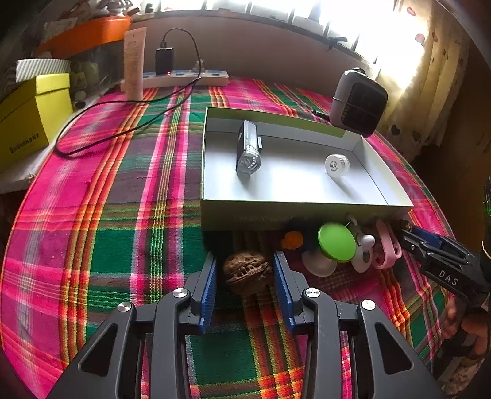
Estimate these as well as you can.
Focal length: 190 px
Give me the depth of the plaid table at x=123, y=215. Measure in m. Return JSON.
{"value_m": 0.133}
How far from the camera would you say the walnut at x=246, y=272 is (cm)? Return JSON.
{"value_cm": 10.6}
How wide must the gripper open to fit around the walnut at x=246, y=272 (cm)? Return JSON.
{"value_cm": 2.8}
